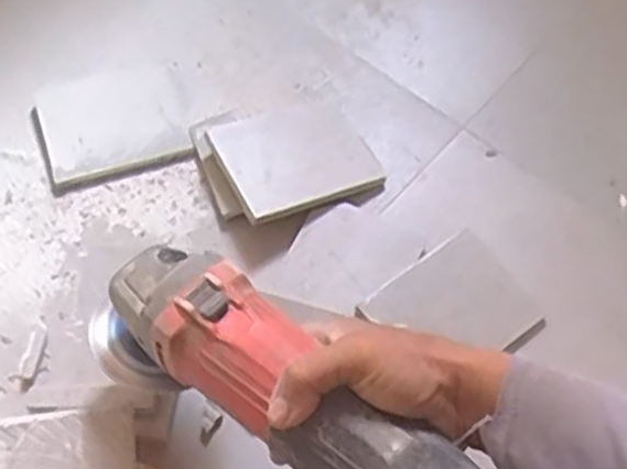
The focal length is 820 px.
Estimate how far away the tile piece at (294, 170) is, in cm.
67.1
